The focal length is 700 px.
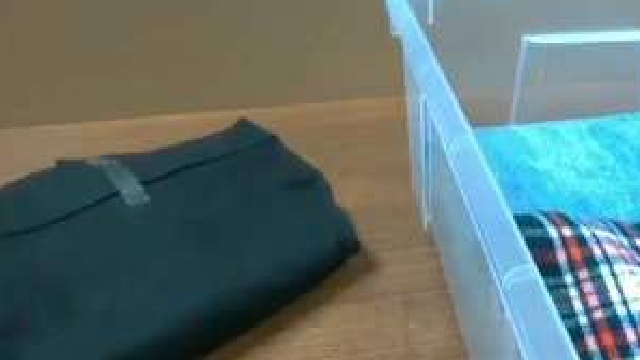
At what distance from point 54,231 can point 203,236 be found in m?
0.080

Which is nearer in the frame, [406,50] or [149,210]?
[406,50]

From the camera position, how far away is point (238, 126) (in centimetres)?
47.9

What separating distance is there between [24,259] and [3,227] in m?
0.032

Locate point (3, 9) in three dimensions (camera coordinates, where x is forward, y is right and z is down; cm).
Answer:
(56.4, -25.1, -13.5)

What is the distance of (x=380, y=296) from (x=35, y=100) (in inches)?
14.74

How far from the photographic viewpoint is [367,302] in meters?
0.385

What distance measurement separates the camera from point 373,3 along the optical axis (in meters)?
0.589

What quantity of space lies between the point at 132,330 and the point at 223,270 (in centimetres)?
5.7

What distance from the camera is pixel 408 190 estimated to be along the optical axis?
48.7 centimetres

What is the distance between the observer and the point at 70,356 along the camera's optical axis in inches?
12.22

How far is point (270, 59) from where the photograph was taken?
23.81 inches

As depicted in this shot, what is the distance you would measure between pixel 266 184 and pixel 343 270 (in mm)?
71

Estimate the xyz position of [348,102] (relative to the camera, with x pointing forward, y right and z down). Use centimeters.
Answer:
(62.2, 2.5, -6.8)

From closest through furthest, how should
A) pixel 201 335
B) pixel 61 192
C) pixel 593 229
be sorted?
pixel 593 229 → pixel 201 335 → pixel 61 192

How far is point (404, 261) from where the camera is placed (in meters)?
0.416

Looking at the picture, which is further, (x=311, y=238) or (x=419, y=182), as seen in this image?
(x=419, y=182)

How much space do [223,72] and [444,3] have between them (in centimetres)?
22.9

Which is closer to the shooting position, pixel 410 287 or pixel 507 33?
pixel 410 287

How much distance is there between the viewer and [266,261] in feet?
1.223

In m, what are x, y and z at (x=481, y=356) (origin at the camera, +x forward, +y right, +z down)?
(0.306, 0.072, 0.078)

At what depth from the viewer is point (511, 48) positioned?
465 mm

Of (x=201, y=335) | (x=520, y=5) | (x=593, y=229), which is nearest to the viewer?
(x=593, y=229)
